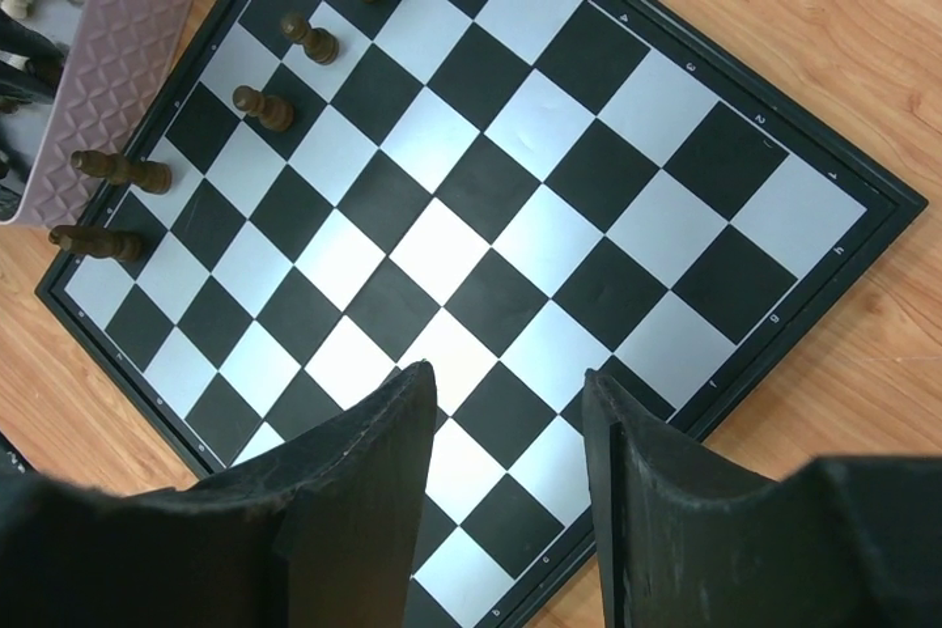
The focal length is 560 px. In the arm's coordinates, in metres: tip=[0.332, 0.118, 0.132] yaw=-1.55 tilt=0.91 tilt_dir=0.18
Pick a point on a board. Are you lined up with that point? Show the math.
Board: pixel (544, 202)
Going straight down, the gripper lands at: (564, 355)
Error right in the image ≈ -0.008 m
Error up in the image ≈ 0.066 m
Image right, in the arm's axes = (cos(yaw), sin(yaw)) = (cos(-1.55), sin(-1.55)) = (0.021, -1.000)
Image up, in the arm's axes = (-sin(yaw), cos(yaw)) = (1.000, 0.021)
Move = error right * image right + error up * image up = -0.008 * (0.021, -1.000) + 0.066 * (1.000, 0.021) = (0.066, 0.009) m
New position = tip + move = (0.332, 0.118) + (0.066, 0.009) = (0.398, 0.127) m
Distance to move = sqrt(0.066^2 + 0.009^2) = 0.067 m
Lined up (within 0.02 m)? 0.067 >= 0.02, so no
